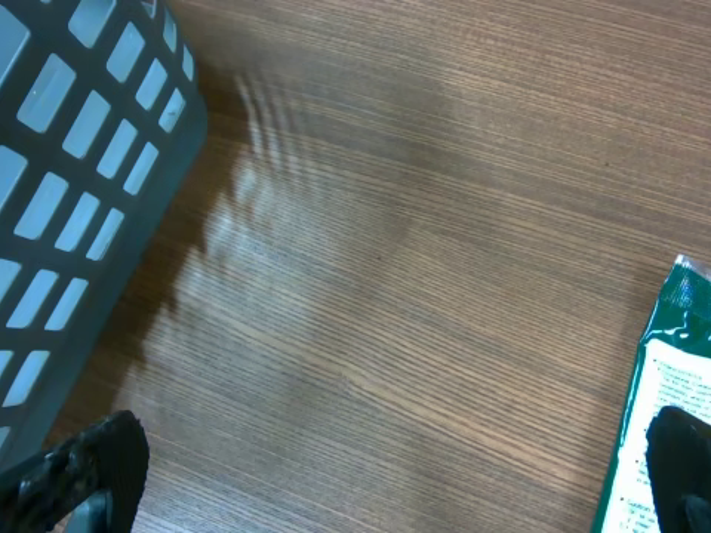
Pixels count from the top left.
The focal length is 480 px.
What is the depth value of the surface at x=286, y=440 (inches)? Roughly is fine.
Roughly 10 inches.
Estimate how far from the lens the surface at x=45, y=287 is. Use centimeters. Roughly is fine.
The surface at x=45, y=287 sits about 22 centimeters away.
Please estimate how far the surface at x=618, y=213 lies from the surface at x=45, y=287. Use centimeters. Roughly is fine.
Roughly 28 centimeters in a straight line.
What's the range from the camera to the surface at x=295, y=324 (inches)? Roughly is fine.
Maybe 11 inches.
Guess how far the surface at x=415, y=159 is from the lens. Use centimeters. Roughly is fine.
Maybe 28 centimeters.
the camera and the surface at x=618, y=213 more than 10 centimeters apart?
Yes
